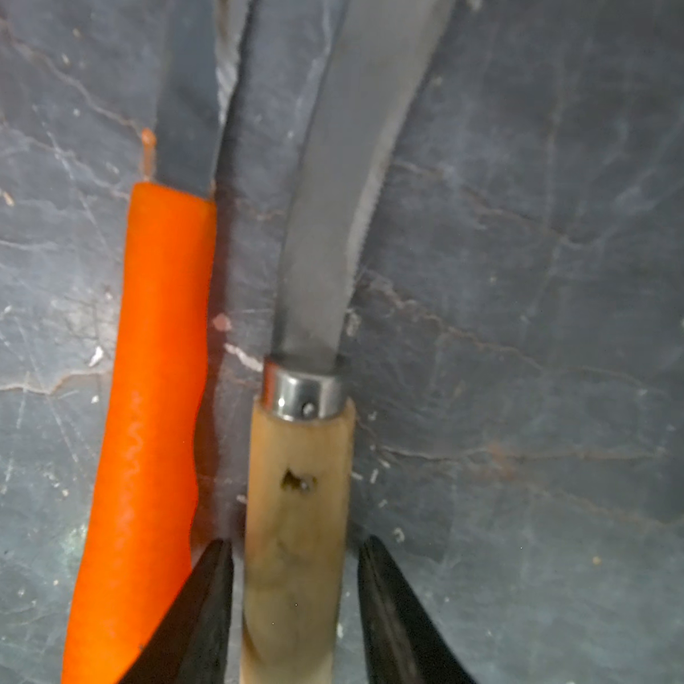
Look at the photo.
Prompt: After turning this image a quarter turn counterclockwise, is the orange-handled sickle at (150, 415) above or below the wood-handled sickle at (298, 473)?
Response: below

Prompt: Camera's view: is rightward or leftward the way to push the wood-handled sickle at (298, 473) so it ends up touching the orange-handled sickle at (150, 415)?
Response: leftward

